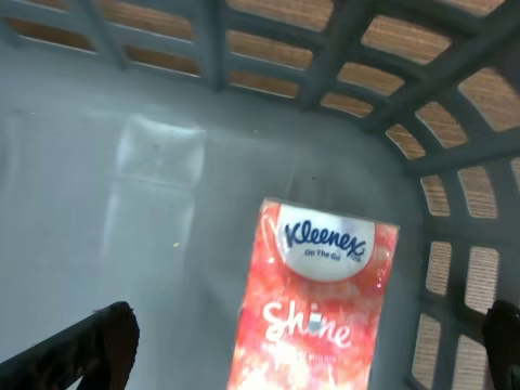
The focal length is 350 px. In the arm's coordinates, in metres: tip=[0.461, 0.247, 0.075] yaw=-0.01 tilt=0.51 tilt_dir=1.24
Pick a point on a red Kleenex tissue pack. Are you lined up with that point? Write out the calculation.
Red Kleenex tissue pack: pixel (317, 249)
Going straight down, the gripper lands at: (297, 296)
Offset right in the image: about 0.007 m
Offset up in the image: about 0.016 m
Image right, in the arm's axes = (cos(yaw), sin(yaw)) = (cos(-0.01), sin(-0.01)) = (1.000, -0.010)
Image up, in the arm's axes = (-sin(yaw), cos(yaw)) = (0.010, 1.000)
Move = offset right * image right + offset up * image up = 0.007 * (1.000, -0.010) + 0.016 * (0.010, 1.000) = (0.007, 0.016) m
New position = tip + move = (0.461, 0.247) + (0.007, 0.016) = (0.468, 0.263) m
Length of the move = sqrt(0.007^2 + 0.016^2) = 0.017 m
Lined up (within 0.02 m)? 0.017 < 0.02, so yes
